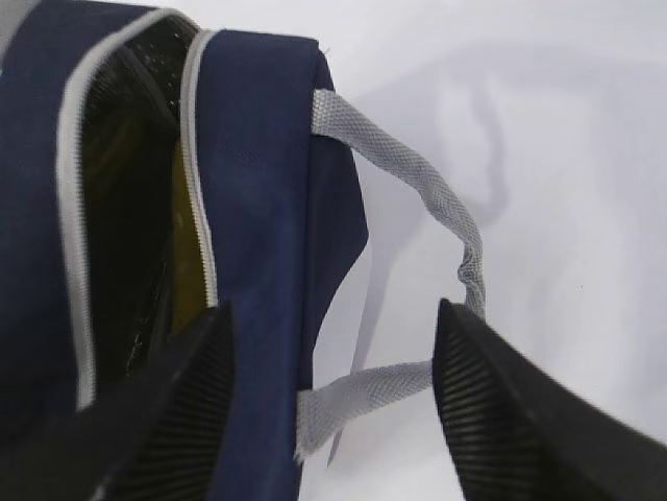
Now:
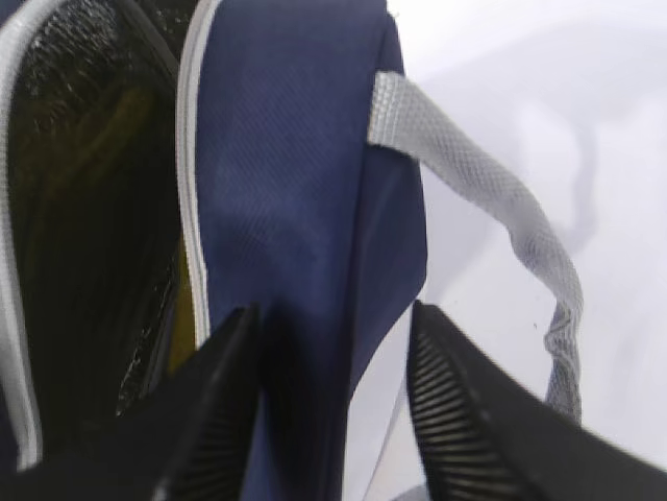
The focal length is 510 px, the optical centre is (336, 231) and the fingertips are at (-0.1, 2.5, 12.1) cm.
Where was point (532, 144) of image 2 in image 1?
[452, 138]
